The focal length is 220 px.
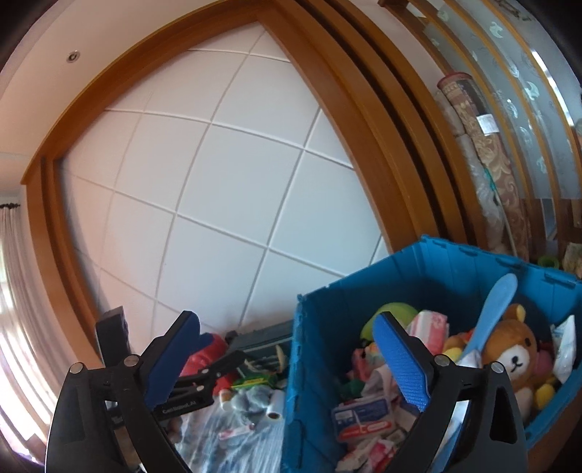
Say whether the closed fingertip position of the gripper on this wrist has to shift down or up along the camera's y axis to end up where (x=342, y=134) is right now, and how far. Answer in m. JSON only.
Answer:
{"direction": "up", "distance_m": 0.440}

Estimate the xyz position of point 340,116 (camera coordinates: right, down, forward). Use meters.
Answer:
(0.196, -0.475, 0.694)

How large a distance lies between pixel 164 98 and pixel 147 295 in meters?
0.954

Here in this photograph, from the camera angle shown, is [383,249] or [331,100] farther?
[383,249]

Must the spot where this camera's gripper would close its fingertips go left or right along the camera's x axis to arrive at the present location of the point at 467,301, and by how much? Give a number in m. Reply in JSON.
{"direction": "right", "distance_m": 0.396}

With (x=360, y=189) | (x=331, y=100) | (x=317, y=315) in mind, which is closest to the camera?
(x=317, y=315)

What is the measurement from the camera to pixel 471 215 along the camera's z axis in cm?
68.9

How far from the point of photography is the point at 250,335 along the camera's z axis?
29.84 inches

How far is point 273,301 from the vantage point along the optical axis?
0.894 metres

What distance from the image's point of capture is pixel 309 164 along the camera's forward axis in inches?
32.51

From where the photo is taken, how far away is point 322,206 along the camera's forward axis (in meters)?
0.845

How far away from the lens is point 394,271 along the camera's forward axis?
0.562 m

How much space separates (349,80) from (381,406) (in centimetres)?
93.6

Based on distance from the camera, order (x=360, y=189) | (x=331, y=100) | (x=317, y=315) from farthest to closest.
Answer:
(x=360, y=189), (x=331, y=100), (x=317, y=315)

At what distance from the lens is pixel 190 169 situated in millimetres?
834

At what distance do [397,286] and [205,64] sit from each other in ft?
4.037

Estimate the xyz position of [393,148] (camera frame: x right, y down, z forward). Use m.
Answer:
(0.376, -0.348, 0.667)

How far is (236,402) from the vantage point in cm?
54.8

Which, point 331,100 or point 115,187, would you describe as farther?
point 115,187

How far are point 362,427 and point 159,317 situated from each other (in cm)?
100.3

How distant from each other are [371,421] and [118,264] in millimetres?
1172

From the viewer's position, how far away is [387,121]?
65.2cm

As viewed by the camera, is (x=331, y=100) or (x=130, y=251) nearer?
(x=331, y=100)

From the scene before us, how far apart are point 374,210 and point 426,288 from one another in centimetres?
34.4

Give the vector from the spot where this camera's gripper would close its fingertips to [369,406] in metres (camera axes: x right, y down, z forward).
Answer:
(0.110, 0.175, 0.101)

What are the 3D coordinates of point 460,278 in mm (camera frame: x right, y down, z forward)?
(384, 66, 382)

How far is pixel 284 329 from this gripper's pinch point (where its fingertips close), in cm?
61.1
